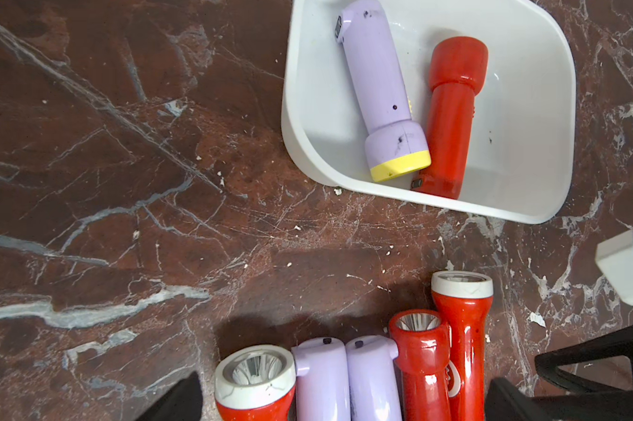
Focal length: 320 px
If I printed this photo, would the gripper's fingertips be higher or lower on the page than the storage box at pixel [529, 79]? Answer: The gripper's fingertips are lower in the photo.
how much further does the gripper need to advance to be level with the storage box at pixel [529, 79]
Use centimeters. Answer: 25.5 cm forward.
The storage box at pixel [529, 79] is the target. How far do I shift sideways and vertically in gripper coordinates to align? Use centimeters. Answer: You'd move 17.4 cm to the right and 6.0 cm up.
